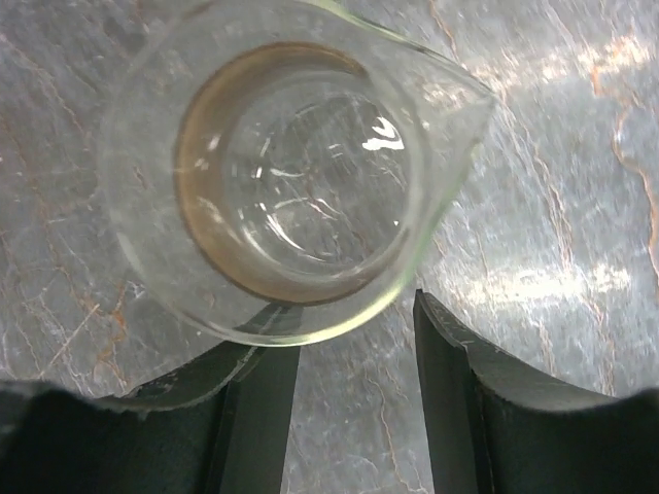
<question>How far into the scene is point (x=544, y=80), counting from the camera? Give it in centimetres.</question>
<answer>20.3 centimetres</answer>
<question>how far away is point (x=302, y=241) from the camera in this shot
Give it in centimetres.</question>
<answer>23.1 centimetres</answer>
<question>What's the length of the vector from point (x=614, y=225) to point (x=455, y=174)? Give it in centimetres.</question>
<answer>8.2 centimetres</answer>
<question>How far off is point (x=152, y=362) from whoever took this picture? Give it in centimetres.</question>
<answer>24.9 centimetres</answer>
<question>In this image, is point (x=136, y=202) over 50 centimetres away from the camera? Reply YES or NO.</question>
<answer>NO</answer>
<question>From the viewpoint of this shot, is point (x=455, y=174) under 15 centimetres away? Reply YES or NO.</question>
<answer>NO</answer>
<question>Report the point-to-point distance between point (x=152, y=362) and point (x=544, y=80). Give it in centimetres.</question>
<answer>24.8 centimetres</answer>
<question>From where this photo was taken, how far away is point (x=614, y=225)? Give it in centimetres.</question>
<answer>20.7 centimetres</answer>
